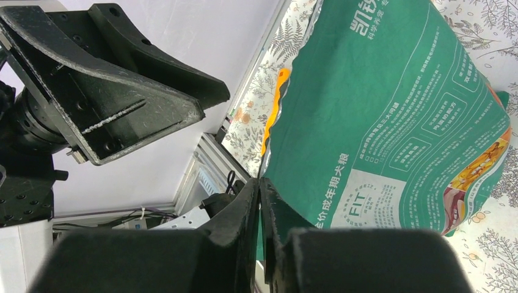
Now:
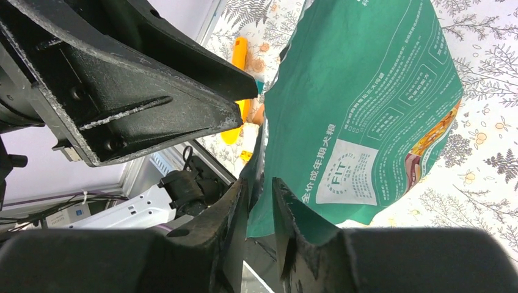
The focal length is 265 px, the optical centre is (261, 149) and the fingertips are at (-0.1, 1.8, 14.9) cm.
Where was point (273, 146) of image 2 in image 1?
[275, 173]
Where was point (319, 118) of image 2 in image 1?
[329, 148]
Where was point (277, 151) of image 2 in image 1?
[279, 178]
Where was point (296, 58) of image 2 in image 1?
[298, 91]
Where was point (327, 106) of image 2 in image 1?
[337, 136]
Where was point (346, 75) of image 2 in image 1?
[356, 105]
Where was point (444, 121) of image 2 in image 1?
[489, 152]
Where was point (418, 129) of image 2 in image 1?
[455, 161]
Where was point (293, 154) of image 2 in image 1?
[298, 181]
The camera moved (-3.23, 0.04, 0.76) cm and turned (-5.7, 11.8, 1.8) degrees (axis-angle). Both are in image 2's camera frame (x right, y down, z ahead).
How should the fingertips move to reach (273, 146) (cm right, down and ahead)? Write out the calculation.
Match in image 1: (275, 173)
Lens distortion: small
Without the rotation = (275, 173) rotated by (5.7, -11.8, -1.8) degrees = (220, 147)
Shift in x = 220 − 273 = -53 px
Pixels from centre = 220 − 261 = -41 px
Depth = (focal length × move right − pixels from centre × move ahead) ÷ shift = (265 × (-3.23) − (-41) × 0.76) ÷ (-53) = (-855.95 − (-31.16)) ÷ (-53) = -824.79 ÷ (-53) = 15.6 cm
Right of the camera = (x − centre x) × depth ÷ focal length = (273 − 261) × 15.6 ÷ 265 = 0.7 cm
Down from the camera = (y − centre y) × depth ÷ focal length = (146 − 149) × 15.6 ÷ 265 = -0.2 cm
Offset = (right, down, depth) − fingertips = (0.7, -0.2, 15.6) − (-0.1, 1.8, 14.9) = (0.8, -2.0, 0.7) cm
Between the fingers? no
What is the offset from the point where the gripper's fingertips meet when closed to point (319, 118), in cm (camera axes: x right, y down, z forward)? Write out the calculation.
Match in image 1: (329, 148)
Lens distortion: small
Without the rotation = (329, 148) rotated by (5.7, -11.8, -1.8) degrees = (273, 121)
Shift in x = 273 − 319 = -46 px
Pixels from centre = 273 − 261 = 12 px
Depth = (focal length × move right − pixels from centre × move ahead) ÷ shift = (265 × (-3.23) − 12 × 0.76) ÷ (-46) = (-855.95 − 9.12) ÷ (-46) = -865.07 ÷ (-46) = 18.8 cm
Right of the camera = (x − centre x) × depth ÷ focal length = (319 − 261) × 18.8 ÷ 265 = 4.1 cm
Down from the camera = (y − centre y) × depth ÷ focal length = (118 − 149) × 18.8 ÷ 265 = -2.2 cm
Offset = (right, down, depth) − fingertips = (4.1, -2.2, 18.8) − (-0.1, 1.8, 14.9) = (4.2, -4.0, 3.9) cm
Between the fingers? no
